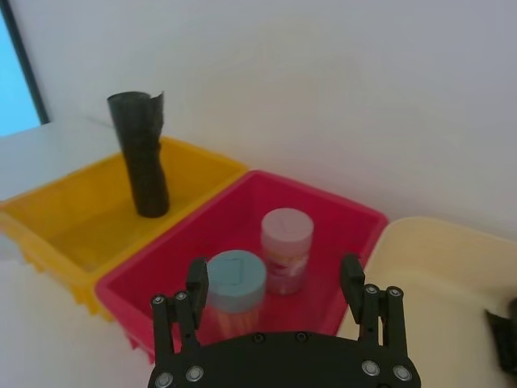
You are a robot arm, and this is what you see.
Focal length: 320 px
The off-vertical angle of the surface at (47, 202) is 3°.
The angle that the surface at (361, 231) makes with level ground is 86°.
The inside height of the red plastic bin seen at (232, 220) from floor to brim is 7.0 centimeters.
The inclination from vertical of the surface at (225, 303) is 5°.
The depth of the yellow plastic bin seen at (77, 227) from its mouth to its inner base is 6.7 centimeters.
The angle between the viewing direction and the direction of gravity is 55°.
